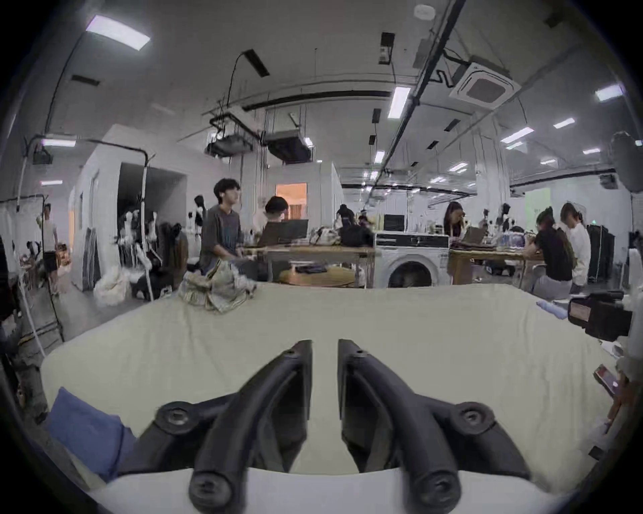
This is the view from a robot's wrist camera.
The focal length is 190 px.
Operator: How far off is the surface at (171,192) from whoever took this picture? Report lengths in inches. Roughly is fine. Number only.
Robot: 148
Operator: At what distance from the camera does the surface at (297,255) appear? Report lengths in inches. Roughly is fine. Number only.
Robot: 59
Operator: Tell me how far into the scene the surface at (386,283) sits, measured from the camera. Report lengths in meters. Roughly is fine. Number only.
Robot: 1.34
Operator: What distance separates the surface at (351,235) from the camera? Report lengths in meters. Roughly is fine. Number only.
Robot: 1.42
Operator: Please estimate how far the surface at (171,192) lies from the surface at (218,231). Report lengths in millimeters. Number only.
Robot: 4004
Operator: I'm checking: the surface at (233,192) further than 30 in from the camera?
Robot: yes
